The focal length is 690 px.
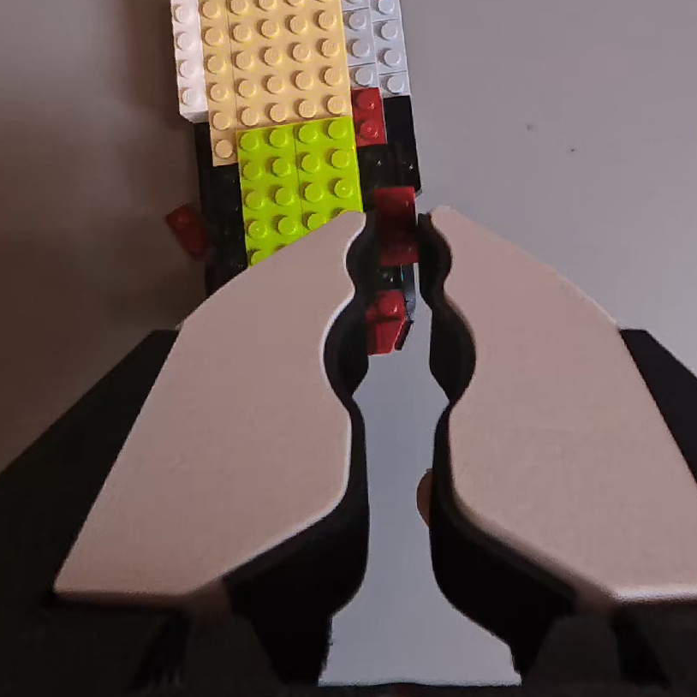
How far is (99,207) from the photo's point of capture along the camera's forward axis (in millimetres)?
216

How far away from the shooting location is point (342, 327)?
9.9 centimetres

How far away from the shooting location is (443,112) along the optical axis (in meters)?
0.20

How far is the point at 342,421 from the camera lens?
0.08 meters

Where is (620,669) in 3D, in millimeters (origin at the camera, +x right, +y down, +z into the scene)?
(23, 26, 61)

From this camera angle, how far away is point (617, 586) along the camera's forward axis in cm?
6.6

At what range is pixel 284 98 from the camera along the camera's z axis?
185 mm

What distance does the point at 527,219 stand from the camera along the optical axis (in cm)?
19.5

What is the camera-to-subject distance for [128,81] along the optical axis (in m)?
0.21

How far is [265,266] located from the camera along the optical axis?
10.9 cm
